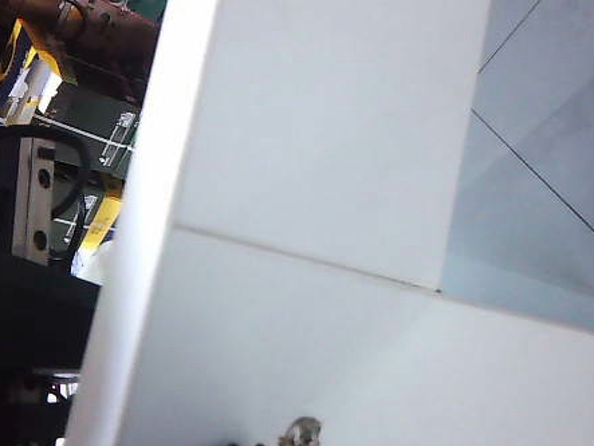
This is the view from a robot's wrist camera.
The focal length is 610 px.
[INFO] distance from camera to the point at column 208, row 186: 9.1cm
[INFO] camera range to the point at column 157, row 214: 9.0cm
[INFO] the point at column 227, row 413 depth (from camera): 9.4cm
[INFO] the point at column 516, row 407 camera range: 14.1cm
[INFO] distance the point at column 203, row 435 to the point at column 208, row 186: 3.7cm
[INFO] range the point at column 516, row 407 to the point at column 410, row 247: 5.3cm
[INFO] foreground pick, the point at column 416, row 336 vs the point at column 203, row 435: the point at column 203, row 435
